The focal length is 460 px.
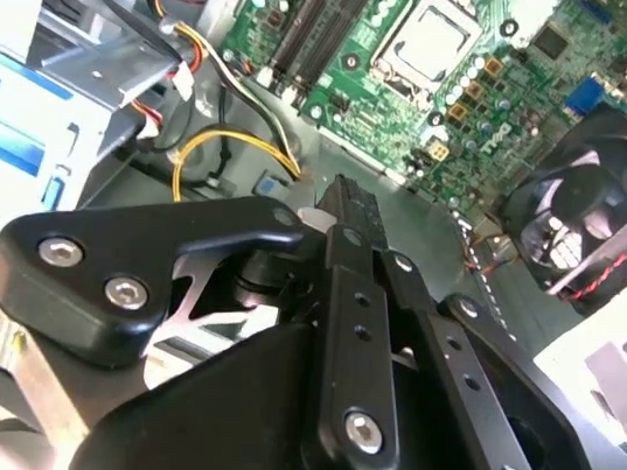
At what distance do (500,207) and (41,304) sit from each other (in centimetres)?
29.9

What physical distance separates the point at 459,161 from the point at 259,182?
0.520 feet

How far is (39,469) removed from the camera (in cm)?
41.7

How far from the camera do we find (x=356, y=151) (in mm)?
354

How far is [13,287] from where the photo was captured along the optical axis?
71 mm

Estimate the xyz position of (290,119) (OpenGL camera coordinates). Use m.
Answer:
(-0.018, 0.087, -0.350)

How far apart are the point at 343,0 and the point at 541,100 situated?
15.6 cm

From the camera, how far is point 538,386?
0.10m

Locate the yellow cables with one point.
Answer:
(218, 133)

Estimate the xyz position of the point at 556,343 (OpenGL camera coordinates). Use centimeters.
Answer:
(12.9, -5.8, -24.2)

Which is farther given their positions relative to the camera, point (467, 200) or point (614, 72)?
point (467, 200)

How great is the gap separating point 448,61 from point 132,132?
211mm

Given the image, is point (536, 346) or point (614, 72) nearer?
point (536, 346)

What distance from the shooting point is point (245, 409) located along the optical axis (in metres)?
0.07

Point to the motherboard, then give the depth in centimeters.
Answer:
(410,42), 30.5 centimeters

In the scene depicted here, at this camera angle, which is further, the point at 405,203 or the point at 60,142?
the point at 405,203

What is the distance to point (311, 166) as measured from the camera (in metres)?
0.32

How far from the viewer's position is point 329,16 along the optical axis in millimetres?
299

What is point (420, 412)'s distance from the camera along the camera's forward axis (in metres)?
0.08
